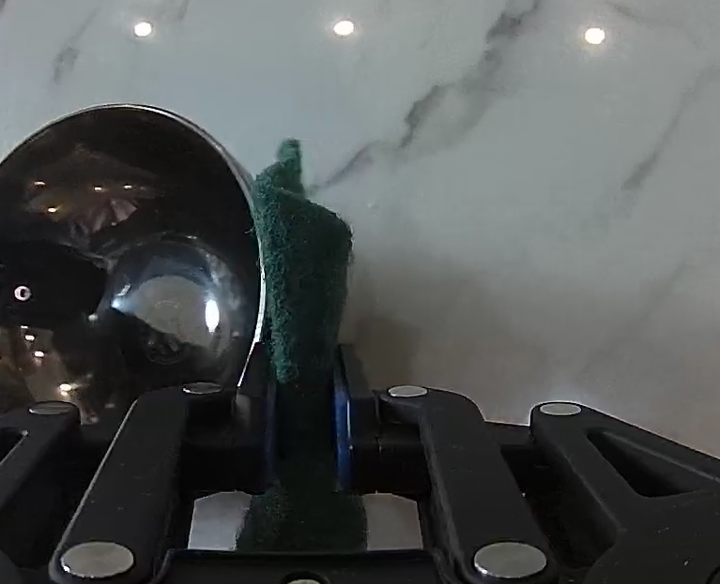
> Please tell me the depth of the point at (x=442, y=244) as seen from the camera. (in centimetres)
25.0 centimetres.
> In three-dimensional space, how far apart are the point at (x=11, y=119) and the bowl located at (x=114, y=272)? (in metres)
0.158 metres.
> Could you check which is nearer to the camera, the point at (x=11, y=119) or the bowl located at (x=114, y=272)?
The bowl located at (x=114, y=272).
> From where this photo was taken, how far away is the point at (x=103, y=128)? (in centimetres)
20.2 centimetres.
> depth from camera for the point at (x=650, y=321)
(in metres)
0.224 metres.
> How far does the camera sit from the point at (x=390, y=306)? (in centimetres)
25.0 centimetres.
